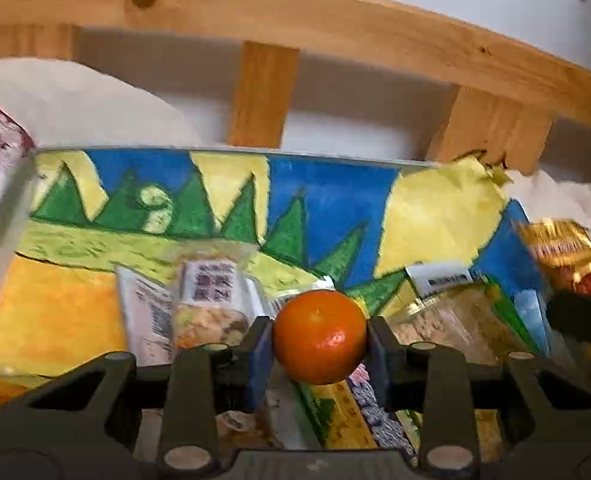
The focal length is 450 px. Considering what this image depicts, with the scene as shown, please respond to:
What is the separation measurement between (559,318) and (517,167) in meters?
0.295

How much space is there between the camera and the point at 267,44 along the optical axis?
1.061 ft

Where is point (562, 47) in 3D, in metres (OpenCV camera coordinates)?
(0.298, -0.214, 0.400)

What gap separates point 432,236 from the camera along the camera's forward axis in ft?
1.025

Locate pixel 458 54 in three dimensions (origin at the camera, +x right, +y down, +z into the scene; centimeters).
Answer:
(13.6, -15.6, 33.6)

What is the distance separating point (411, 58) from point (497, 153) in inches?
5.24

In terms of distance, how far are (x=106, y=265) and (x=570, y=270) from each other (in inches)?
9.96

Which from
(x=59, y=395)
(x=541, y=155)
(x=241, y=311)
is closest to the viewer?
(x=59, y=395)

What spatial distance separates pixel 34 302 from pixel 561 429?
10.31 inches

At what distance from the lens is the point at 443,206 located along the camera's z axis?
32.1 centimetres

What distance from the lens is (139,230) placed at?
280mm

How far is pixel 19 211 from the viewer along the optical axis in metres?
0.260

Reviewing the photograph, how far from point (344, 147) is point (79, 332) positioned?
0.926 ft

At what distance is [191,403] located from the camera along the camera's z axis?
3.09 inches

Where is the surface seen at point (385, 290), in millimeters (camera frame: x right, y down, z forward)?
(56, 32, 277)

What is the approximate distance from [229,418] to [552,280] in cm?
14.6

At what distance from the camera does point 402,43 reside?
32.8 cm

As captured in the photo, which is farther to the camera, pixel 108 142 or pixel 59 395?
pixel 108 142

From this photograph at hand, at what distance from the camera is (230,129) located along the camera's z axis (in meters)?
0.359

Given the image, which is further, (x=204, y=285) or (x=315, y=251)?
(x=315, y=251)

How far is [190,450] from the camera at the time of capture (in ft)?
0.209

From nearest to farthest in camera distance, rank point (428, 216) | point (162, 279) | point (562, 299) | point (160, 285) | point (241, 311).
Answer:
point (562, 299) < point (241, 311) < point (160, 285) < point (162, 279) < point (428, 216)

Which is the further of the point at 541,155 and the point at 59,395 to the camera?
the point at 541,155
